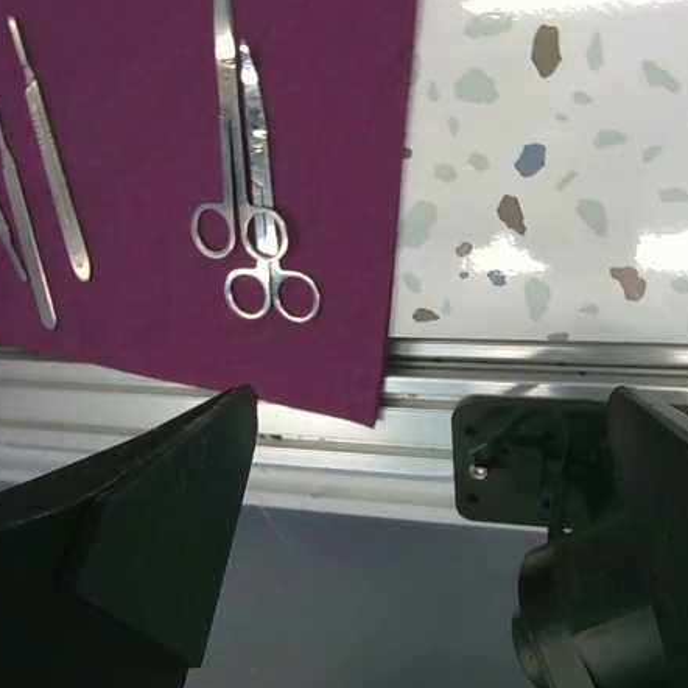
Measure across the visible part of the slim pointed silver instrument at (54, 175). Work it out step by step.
Actual span ≈ 13.6 cm
Opposite edges: (10, 17), (85, 281)
Span in the image = √((85 - 10)² + (281 - 17)²) = 274 px
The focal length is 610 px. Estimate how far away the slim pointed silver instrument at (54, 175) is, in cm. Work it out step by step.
Distance from the camera = focal length · actual span / span in the image = 610 · 13.6 / 274 = 30.3 cm
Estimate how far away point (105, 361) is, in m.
0.36
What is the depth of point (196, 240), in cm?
32.1
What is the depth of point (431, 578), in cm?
36.1
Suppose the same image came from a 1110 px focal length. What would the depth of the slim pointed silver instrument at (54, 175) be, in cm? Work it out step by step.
Distance from the camera = focal length · actual span / span in the image = 1110 · 13.6 / 274 = 55.1 cm
